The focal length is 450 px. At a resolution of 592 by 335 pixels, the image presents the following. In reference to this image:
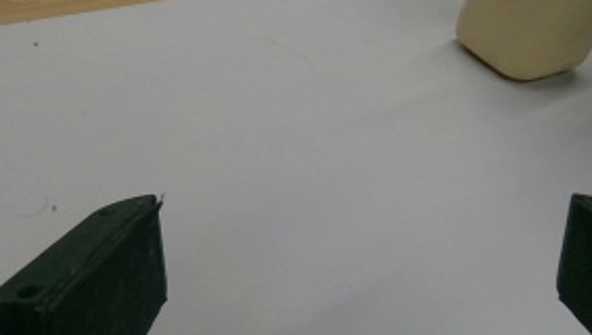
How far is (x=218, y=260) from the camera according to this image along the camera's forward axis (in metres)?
0.196

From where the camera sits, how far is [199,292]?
0.602 ft

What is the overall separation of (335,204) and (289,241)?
0.033 metres

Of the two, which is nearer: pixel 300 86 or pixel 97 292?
pixel 97 292

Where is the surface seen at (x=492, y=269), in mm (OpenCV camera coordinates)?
(89, 46, 200)

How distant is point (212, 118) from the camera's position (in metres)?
0.270

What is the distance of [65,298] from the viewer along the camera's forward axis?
0.206 ft

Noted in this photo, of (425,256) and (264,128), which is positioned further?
(264,128)

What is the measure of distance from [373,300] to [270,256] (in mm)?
48

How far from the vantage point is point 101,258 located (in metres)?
0.072

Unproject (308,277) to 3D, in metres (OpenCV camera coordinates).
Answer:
(0.006, 0.047, 0.191)

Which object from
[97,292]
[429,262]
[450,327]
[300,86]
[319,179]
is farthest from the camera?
[300,86]

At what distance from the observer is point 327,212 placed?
0.220 m

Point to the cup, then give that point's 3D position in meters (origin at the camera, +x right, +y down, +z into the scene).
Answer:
(540, 9), at (0.154, -0.099, 0.282)

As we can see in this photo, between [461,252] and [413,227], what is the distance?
25 mm

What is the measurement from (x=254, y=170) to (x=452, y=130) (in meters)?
0.126

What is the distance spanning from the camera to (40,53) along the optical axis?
1.012 ft

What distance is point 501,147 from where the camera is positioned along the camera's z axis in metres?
0.267
